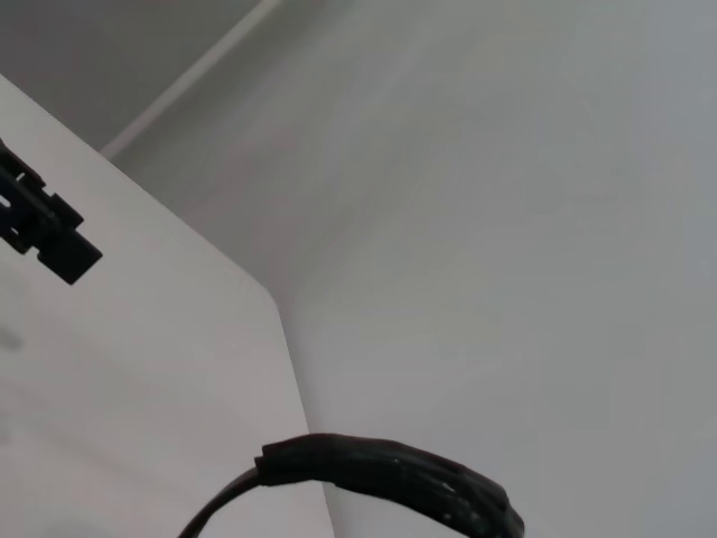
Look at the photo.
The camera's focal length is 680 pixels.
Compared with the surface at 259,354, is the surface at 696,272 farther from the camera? No.
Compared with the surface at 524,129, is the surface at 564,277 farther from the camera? No.
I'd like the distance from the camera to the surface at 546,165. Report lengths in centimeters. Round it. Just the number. 63
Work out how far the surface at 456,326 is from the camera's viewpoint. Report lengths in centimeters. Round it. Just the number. 58
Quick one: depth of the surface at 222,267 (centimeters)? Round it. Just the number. 66
